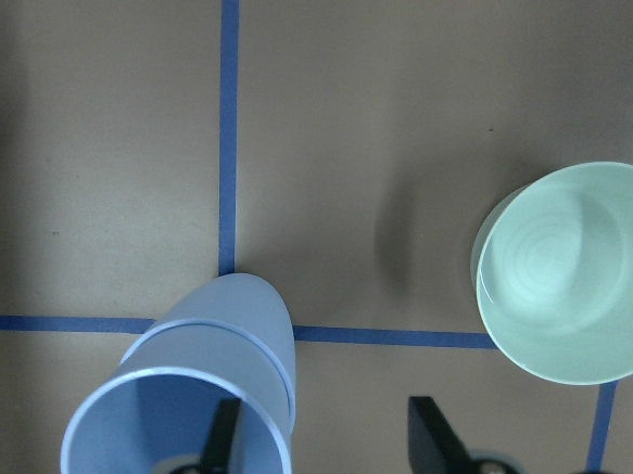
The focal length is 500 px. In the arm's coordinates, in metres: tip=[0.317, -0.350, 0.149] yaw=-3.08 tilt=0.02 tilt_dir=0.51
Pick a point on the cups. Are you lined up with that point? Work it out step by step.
Cups: at (558, 269)
Where the gripper would land: (314, 309)
Error right in the picture: about 0.148 m
Error up in the picture: about 0.022 m
Picture right, in the arm's axes = (cos(yaw), sin(yaw)) = (cos(-3.08), sin(-3.08)) = (-0.998, -0.062)
Picture up, in the arm's axes = (-sin(yaw), cos(yaw)) = (0.062, -0.998)
Move = error right * picture right + error up * picture up = 0.148 * (-0.998, -0.062) + 0.022 * (0.062, -0.998) = (-0.146, -0.031) m
Target = tip + move = (0.317, -0.350) + (-0.146, -0.031) = (0.171, -0.381) m
Distance to move = sqrt((-0.146)^2 + (-0.031)^2) = 0.149 m
Lined up (within 0.02 m)? 0.149 >= 0.02, so no
